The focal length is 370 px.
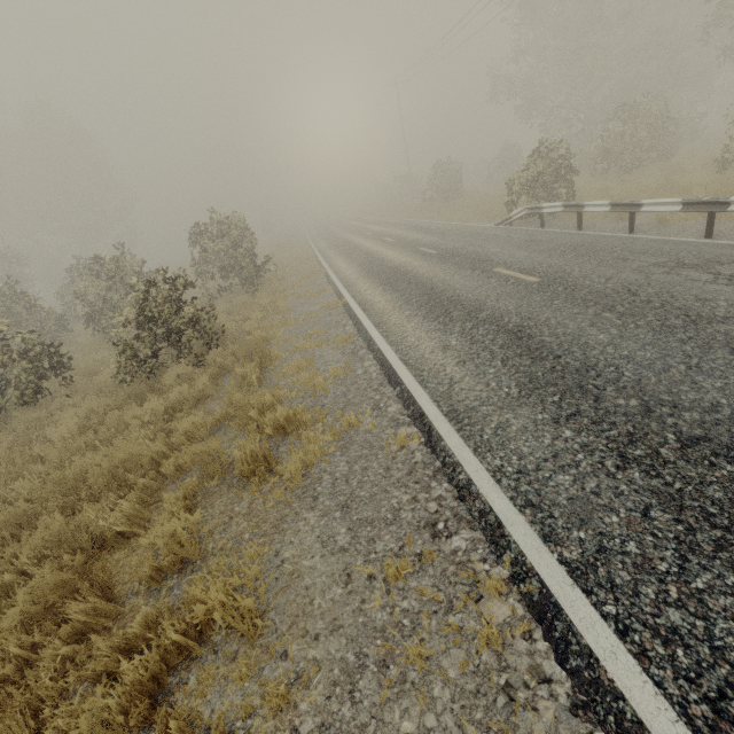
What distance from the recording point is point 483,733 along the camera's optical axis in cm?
211

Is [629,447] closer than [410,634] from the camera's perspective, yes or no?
No

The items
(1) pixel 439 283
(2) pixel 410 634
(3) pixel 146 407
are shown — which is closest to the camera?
(2) pixel 410 634

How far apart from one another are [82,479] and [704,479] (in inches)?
284

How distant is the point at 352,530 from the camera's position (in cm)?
360

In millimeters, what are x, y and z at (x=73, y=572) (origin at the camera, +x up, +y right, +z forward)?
(-2132, -3035, 3801)

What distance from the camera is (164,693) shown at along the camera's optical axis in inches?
107

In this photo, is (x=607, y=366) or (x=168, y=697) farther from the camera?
(x=607, y=366)

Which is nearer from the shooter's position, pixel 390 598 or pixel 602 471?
pixel 390 598

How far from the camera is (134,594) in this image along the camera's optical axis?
364cm

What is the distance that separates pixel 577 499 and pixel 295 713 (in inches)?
102

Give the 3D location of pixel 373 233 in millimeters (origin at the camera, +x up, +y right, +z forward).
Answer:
(8527, 403, 23422)

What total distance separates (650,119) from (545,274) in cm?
1782

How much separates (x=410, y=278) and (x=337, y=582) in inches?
356

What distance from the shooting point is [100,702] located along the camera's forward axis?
8.09 ft

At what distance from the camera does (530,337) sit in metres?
5.66

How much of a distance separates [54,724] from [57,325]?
17.0 m

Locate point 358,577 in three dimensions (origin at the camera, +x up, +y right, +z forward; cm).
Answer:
(-181, -7, 315)

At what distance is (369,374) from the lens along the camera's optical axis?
21.2 feet

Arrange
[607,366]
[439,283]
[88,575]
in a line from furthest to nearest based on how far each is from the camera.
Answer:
[439,283], [607,366], [88,575]

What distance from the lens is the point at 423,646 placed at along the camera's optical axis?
2.43 m

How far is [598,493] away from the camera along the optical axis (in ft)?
10.0
